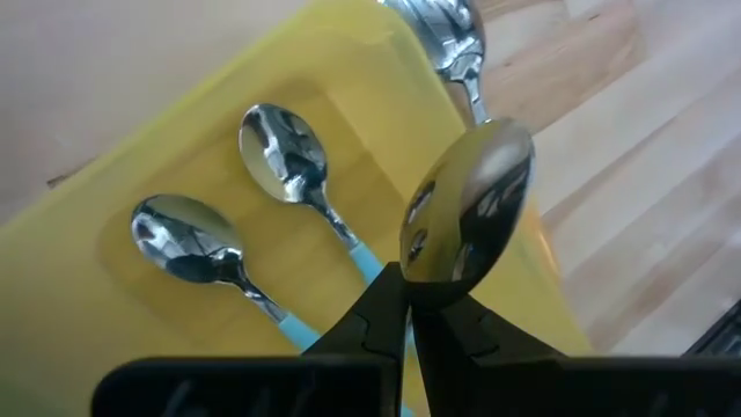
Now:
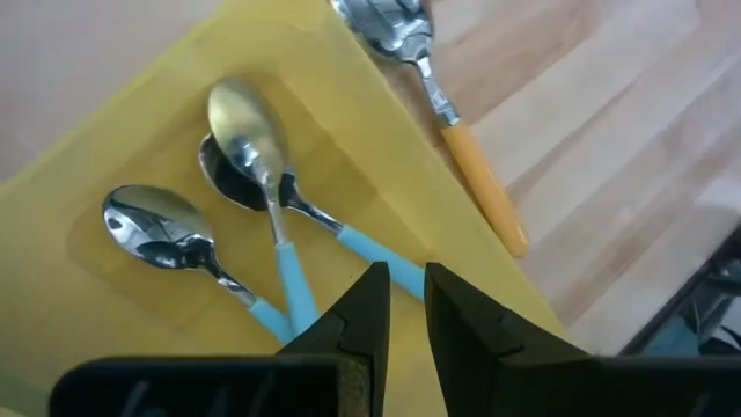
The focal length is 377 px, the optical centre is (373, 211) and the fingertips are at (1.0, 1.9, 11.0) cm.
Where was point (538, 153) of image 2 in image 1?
[575, 184]
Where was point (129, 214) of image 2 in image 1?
[164, 225]
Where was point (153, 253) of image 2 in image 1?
[184, 266]
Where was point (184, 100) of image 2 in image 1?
[224, 114]
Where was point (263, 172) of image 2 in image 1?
[298, 185]
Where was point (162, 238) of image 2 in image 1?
[195, 250]
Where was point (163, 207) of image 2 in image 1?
[197, 219]
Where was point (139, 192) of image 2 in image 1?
[174, 202]
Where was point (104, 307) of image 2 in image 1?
[126, 317]
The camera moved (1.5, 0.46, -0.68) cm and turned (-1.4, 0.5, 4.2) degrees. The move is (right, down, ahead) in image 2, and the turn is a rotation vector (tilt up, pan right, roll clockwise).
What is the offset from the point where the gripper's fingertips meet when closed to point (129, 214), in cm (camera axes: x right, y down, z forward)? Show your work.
Match in image 1: (164, 225)
Lens distortion: small
Corrected for the turn = (164, 225) rotated by (1.4, -0.5, -4.2) degrees = (161, 231)
Parallax in x = 161 - 129 = 32 px
Pixels from centre = 161 - 373 = -212 px
Depth = (focal length * move right - pixels from centre * move ahead) / parallax = (377 * 1.5 - (-212) * (-0.68)) / 32 = (565.5 - 144.16) / 32 = 421.34 / 32 = 13.2 cm
Right of the camera ≈ -8.7 cm
Down from the camera ≈ 0.1 cm
Offset = (right, down, depth) - fingertips = (-8.7, 0.1, 13.2) - (1.0, 1.9, 11.0) = (-9.7, -1.8, 2.2) cm
Between the fingers? no
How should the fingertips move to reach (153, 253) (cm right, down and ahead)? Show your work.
Match in image 1: (184, 266)
Lens distortion: small
Corrected for the turn = (184, 266) rotated by (1.4, -0.5, -4.2) degrees = (185, 271)
Parallax in x = 185 - 153 = 32 px
Pixels from centre = 185 - 373 = -188 px
Depth = (focal length * move right - pixels from centre * move ahead) / parallax = (377 * 1.5 - (-188) * (-0.68)) / 32 = (565.5 - 127.84) / 32 = 437.66 / 32 = 13.7 cm
Right of the camera = (x - centre x) * depth / focal length = (153 - 373) * 13.7 / 377 = -8.0 cm
Down from the camera = (y - centre y) * depth / focal length = (253 - 211) * 13.7 / 377 = 1.5 cm
Offset = (right, down, depth) - fingertips = (-8.0, 1.5, 13.7) - (1.0, 1.9, 11.0) = (-9.0, -0.4, 2.7) cm
Between the fingers? no
